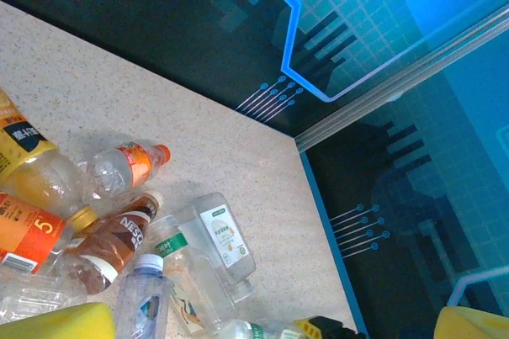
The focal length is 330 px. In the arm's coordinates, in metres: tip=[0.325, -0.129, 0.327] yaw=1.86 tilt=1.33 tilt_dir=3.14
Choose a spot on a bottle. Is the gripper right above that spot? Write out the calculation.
Bottle: at (203, 304)
Where the gripper would land: below the image
Gap right in the image ~ 0.174 m
Gap up in the image ~ 0.140 m
Image right, in the arm's axes = (cos(yaw), sin(yaw)) = (cos(1.86), sin(1.86)) = (-0.285, 0.958)
Image up, in the arm's axes = (-sin(yaw), cos(yaw)) = (-0.958, -0.285)
Move = gap right * image right + gap up * image up = 0.174 * (-0.285, 0.958) + 0.140 * (-0.958, -0.285) = (-0.184, 0.127) m
Target = tip + move = (0.325, -0.129) + (-0.184, 0.127) = (0.141, -0.002) m
Length of the move = sqrt((-0.184)**2 + 0.127**2) = 0.224 m
Lined up (within 0.02 m)? 0.224 >= 0.02, so no
